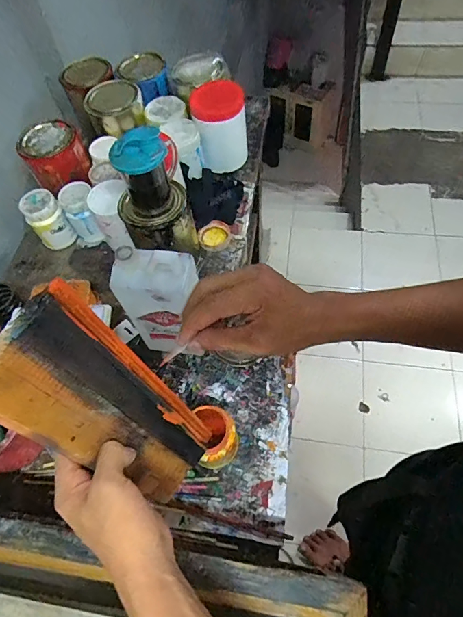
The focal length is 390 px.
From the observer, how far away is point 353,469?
50.68 inches

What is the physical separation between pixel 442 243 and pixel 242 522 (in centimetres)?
155.4

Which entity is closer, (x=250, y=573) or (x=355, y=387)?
(x=250, y=573)

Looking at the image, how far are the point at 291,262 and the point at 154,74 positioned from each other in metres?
0.96

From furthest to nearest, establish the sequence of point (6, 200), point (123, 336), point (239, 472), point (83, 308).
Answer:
1. point (6, 200)
2. point (123, 336)
3. point (239, 472)
4. point (83, 308)

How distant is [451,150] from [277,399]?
176.0 cm

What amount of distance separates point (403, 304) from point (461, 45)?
232.7 cm

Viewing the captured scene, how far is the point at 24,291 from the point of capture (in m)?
0.71

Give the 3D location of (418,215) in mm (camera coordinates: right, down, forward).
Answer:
(803, -401, 1691)

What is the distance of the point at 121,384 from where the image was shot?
32.7cm

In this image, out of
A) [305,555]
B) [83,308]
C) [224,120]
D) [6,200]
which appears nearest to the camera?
[83,308]

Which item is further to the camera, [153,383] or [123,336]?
[123,336]

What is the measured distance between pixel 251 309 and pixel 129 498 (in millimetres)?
170

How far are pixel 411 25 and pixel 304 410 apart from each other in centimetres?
200.0

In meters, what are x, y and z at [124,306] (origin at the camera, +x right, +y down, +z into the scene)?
(-0.138, -0.003, 0.512)

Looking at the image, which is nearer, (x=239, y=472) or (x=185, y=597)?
(x=185, y=597)

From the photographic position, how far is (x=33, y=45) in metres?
0.86

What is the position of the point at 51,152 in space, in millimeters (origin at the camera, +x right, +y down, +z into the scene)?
(-318, -275, 696)

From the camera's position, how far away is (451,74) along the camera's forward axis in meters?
2.09

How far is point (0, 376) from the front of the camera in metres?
0.24

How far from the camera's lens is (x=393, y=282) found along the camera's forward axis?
5.359 ft

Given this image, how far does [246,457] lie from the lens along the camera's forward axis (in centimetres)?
55.0

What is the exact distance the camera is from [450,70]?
2076 millimetres
